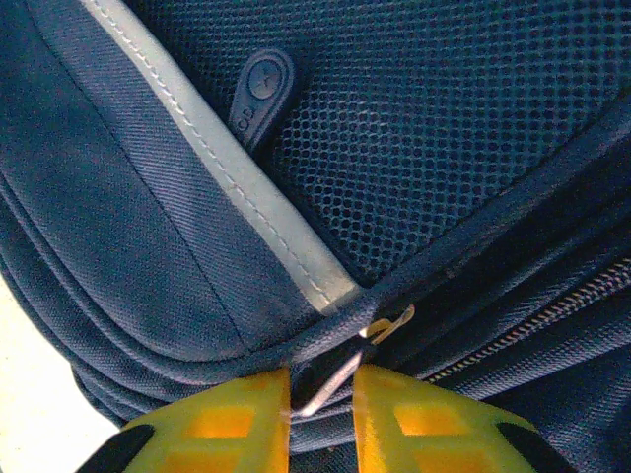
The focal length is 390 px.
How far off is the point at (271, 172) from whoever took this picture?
8.5 centimeters.
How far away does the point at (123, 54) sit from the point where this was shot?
10.1 centimeters.
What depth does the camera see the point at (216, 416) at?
7.1 centimeters.
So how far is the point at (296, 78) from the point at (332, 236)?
3.4 centimeters.
